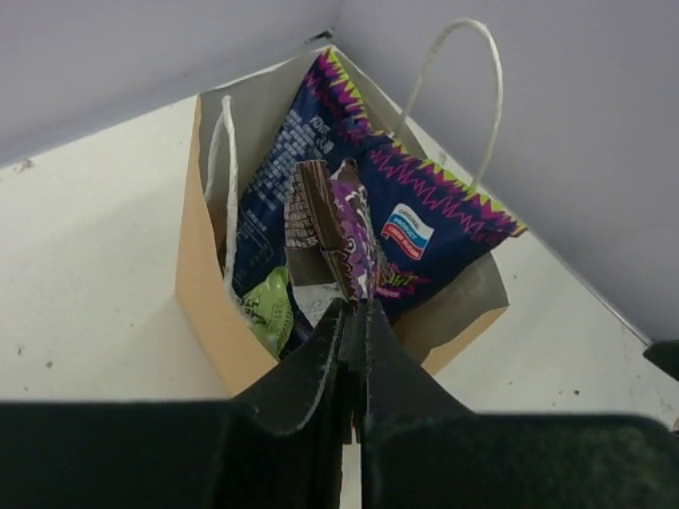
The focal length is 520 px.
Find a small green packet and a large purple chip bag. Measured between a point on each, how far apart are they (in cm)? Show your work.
Small green packet: at (268, 305), depth: about 29.8 cm
Large purple chip bag: at (400, 211), depth: about 28.4 cm
Gap in the image plane: about 9.2 cm
Depth gap = 29.8 - 28.4 = 1.4 cm
Distance = sqrt(gap in the image plane^2 + depth gap^2) = sqrt(9.2^2 + 1.4^2) = 9.3 cm
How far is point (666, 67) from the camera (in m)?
0.55
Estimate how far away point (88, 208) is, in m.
0.52
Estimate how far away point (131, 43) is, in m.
0.56
